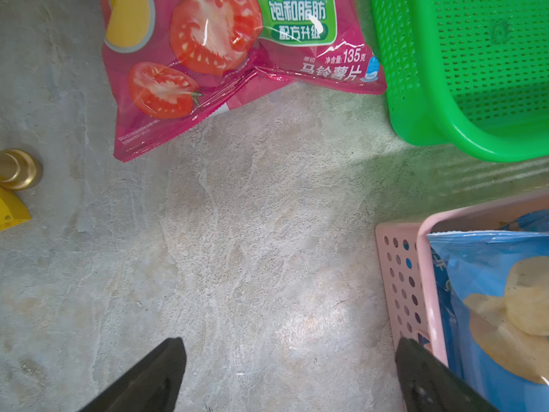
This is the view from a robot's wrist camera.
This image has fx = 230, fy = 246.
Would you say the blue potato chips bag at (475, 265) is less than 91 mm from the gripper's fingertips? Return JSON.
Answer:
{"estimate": false}
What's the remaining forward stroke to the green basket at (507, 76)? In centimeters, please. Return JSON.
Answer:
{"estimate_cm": 25}
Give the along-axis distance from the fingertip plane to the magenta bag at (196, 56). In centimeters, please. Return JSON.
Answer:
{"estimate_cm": 10}
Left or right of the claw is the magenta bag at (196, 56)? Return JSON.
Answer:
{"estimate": "left"}
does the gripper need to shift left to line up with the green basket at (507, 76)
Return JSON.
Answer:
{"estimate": false}
